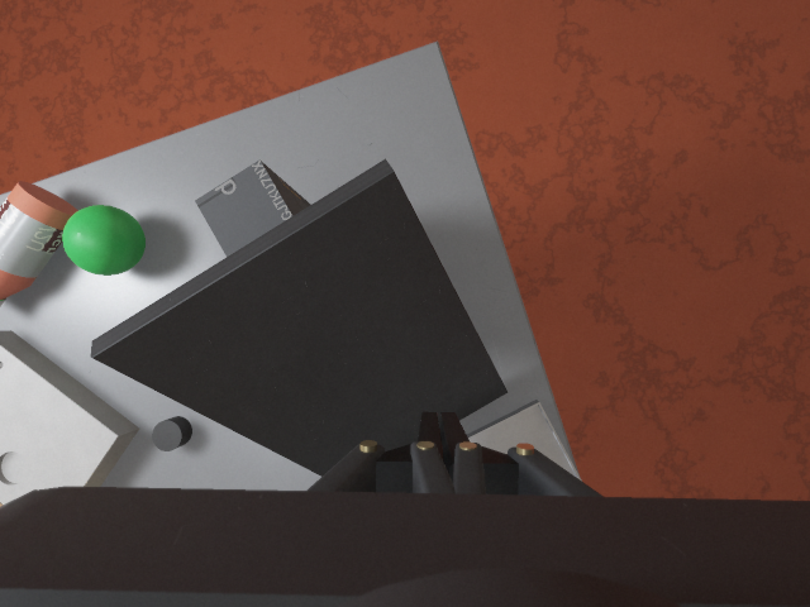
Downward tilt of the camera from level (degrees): 85
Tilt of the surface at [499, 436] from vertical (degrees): 90
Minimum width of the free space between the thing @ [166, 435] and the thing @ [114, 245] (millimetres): 125
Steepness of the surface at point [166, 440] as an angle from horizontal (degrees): 0
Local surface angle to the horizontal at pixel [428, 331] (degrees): 54
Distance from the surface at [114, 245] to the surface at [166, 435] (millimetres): 156
